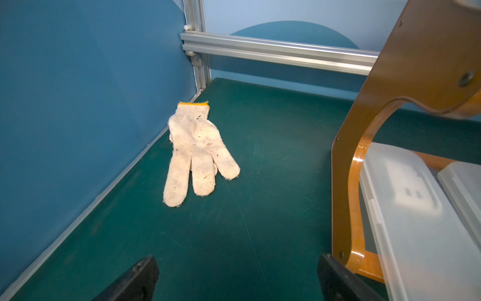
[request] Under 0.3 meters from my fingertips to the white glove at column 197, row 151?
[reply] yes
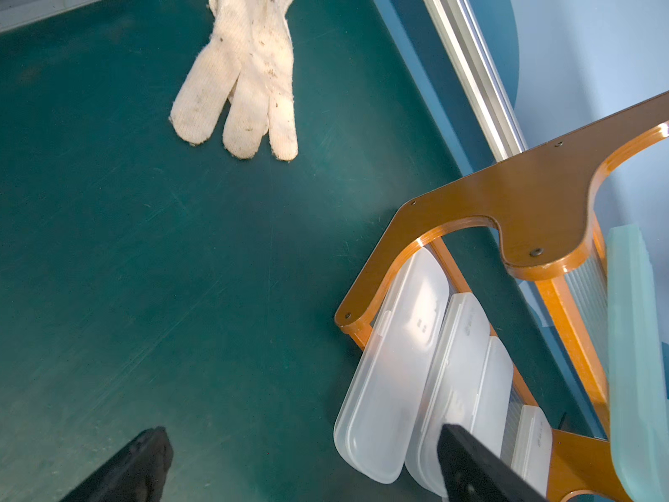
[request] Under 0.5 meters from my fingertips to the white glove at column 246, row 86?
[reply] yes
